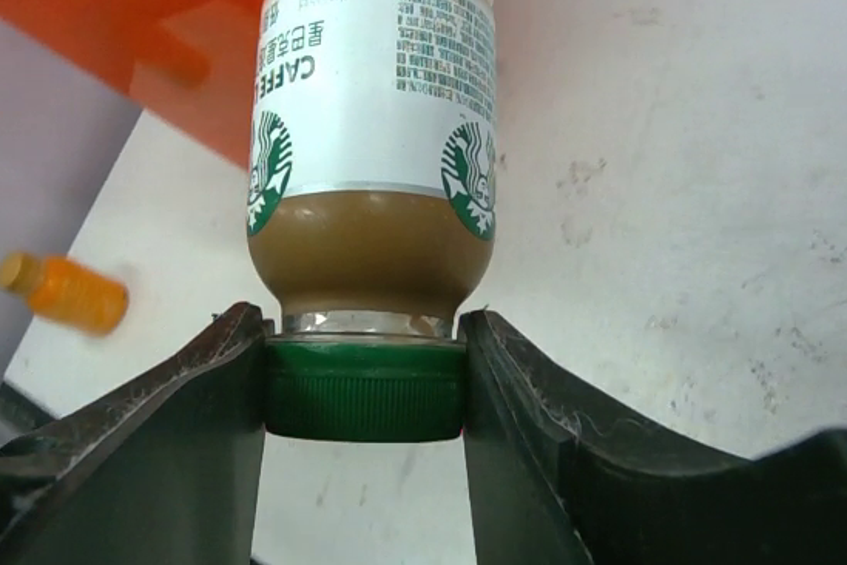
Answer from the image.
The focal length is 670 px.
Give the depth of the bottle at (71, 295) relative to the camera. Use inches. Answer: 25.7 in
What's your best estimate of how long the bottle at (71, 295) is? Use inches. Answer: 4.9 in
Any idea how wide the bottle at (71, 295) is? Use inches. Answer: 2.3 in
